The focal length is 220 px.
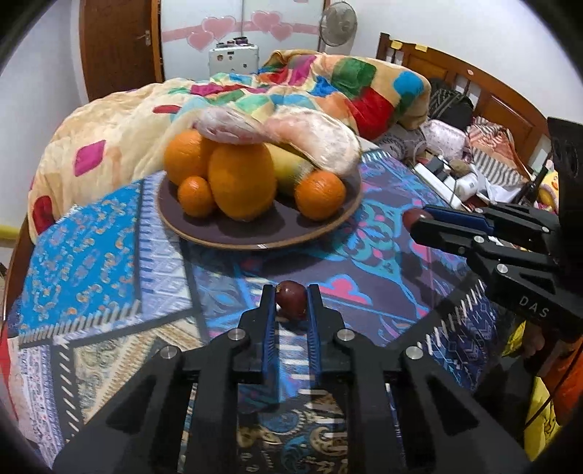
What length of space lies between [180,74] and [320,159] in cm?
196.0

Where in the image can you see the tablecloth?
(91,263)

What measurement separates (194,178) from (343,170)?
11.5 cm

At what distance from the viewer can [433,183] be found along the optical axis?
1.771 ft

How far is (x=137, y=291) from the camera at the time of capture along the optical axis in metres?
0.135

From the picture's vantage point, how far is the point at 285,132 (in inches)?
7.51

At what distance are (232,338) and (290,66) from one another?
100.1 cm

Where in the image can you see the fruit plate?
(255,239)

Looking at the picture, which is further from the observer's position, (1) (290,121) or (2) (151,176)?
(2) (151,176)

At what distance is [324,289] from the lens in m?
0.145

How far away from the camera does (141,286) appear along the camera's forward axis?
0.138m

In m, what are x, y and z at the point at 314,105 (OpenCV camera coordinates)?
(0.057, -0.328, 0.501)

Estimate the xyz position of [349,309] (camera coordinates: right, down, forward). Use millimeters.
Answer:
(37, 48, 136)

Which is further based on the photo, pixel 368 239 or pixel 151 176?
pixel 151 176

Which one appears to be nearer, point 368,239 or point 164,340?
point 164,340

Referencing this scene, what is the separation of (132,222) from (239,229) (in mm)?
119

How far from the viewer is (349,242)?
174 millimetres

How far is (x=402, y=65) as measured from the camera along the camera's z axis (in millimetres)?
1039

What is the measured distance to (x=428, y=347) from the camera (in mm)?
115
